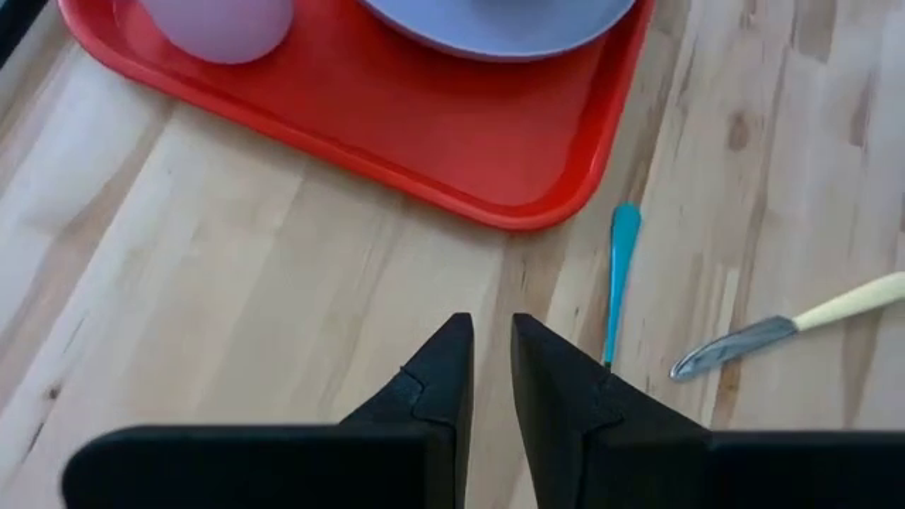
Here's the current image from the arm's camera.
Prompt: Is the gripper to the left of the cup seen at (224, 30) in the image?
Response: no

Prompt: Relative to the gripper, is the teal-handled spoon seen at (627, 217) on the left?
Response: no

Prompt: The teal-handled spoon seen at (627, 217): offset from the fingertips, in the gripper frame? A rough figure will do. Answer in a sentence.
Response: Measured from the fingertips in the end effector's frame, the teal-handled spoon seen at (627, 217) lies 11 centimeters right, 3 centimeters down and 22 centimeters forward.

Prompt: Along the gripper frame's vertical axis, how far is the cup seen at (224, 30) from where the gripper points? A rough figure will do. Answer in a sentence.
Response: Relative to where the jaws point in the wrist view, the cup seen at (224, 30) is 9 centimeters up.

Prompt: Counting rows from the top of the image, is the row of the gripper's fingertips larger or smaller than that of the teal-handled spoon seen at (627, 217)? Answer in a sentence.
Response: The row number is larger for the gripper's fingertips.

